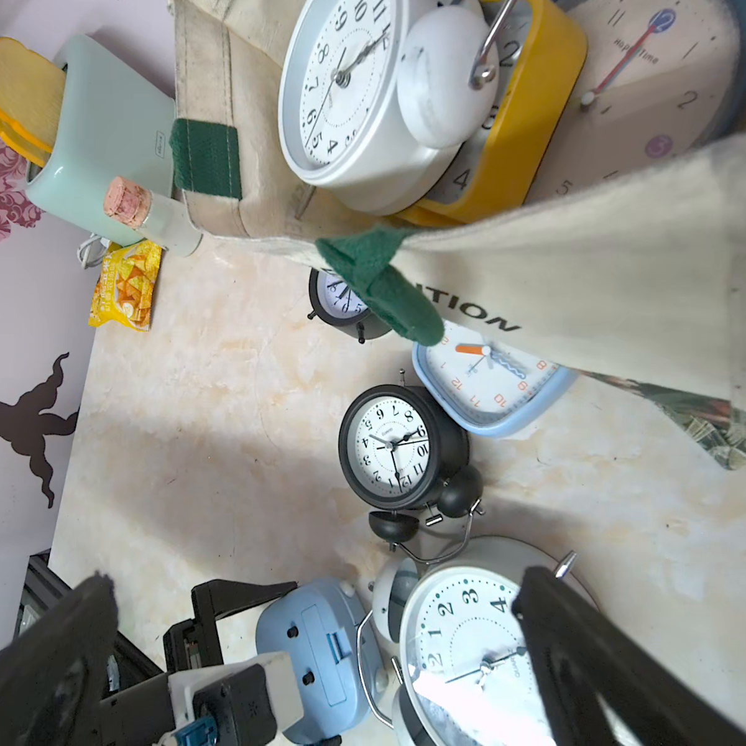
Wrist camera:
What's the vertical misalignment between the gripper heading and the white clock located at (349, 97), seen in the wrist cam (inches)? -> up by 4.1
What's the z-distance of the white clock located at (349, 97) from the camera (inches)? Just the number. -> 8.7
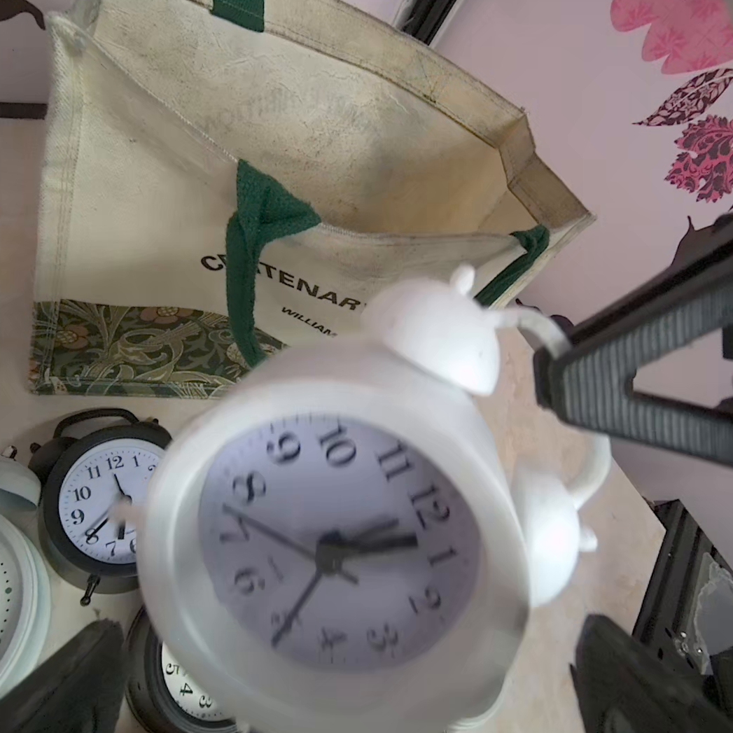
What's the vertical misalignment between the gripper heading and the canvas bag located at (174, 162), seen in the wrist cam (inches)? -> up by 3.0
What's the z-distance of the canvas bag located at (174, 162) from the camera (inches)? Just the number. -> 7.3
